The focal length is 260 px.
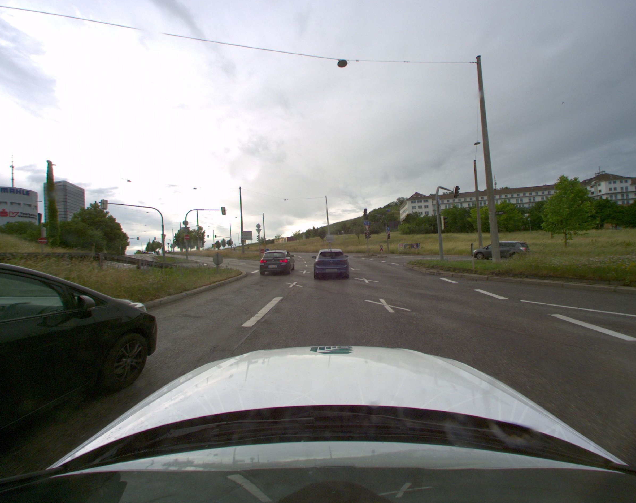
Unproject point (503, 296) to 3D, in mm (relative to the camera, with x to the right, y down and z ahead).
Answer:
(5498, 1317, 7407)

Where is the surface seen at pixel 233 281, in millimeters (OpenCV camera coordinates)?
(-4043, 1423, 12563)

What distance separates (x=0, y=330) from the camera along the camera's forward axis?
6.68 ft

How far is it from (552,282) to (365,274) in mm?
7632

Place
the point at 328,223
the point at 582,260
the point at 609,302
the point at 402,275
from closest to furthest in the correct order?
the point at 609,302, the point at 582,260, the point at 402,275, the point at 328,223

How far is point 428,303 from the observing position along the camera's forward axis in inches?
272

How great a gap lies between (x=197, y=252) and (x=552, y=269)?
65257mm

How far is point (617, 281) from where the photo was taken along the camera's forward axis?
787 centimetres

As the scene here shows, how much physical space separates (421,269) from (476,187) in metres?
21.0

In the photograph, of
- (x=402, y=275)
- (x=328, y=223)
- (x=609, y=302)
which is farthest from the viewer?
(x=328, y=223)

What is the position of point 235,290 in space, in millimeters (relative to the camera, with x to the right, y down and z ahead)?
(-3148, 1476, 9964)

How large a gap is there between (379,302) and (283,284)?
5043 mm

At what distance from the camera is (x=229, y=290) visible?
1015 centimetres

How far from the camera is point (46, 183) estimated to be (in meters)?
29.8

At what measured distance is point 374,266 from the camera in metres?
18.4

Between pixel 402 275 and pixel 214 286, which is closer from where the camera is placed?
pixel 214 286

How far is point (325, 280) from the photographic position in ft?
39.4

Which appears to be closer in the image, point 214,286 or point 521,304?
point 521,304

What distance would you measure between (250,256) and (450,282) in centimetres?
3198

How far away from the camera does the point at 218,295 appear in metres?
9.15

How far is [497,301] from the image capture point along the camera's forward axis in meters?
6.81

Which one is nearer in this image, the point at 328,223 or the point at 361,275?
the point at 361,275

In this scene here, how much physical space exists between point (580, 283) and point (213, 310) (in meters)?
11.6
